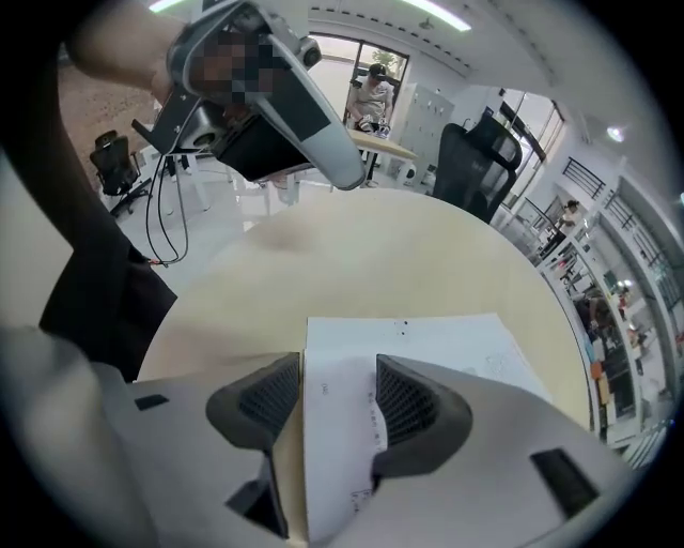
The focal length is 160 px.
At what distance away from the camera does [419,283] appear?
18.2 centimetres

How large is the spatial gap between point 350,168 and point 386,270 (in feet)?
0.406

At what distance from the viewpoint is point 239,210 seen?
59.03 inches

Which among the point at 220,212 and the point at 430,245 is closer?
the point at 430,245

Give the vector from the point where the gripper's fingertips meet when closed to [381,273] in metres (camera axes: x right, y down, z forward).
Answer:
(0.056, -0.059, 0.075)

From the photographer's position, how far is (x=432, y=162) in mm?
2698

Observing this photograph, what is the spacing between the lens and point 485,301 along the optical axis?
0.188 metres

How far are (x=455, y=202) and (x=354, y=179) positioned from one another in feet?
2.815

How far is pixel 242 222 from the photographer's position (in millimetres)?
1390

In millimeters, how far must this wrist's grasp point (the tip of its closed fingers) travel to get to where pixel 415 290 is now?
123

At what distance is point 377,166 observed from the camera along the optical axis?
296.7 cm

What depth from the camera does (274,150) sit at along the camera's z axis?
0.104 meters

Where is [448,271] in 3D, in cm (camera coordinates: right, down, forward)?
(16.0, -1.0, 20.9)

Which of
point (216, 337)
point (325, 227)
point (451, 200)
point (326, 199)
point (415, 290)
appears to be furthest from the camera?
point (451, 200)

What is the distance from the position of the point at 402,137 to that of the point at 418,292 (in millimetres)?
3506

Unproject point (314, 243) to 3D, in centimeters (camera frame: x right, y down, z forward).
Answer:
(-2.9, -4.2, 19.2)

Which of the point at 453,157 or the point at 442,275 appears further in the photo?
the point at 453,157

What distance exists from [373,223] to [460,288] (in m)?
0.161

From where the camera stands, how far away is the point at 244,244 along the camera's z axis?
17.3cm

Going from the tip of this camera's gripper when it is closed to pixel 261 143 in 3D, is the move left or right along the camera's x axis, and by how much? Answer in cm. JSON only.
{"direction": "left", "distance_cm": 5.5}

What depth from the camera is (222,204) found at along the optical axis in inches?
59.83

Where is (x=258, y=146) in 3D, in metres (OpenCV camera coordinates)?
(-0.065, -0.107, 0.101)

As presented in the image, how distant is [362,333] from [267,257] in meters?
0.125

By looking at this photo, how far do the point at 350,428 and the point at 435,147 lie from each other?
4072mm

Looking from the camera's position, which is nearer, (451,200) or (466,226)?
(466,226)

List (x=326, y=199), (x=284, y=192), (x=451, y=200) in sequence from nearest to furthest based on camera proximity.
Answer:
(x=326, y=199)
(x=451, y=200)
(x=284, y=192)
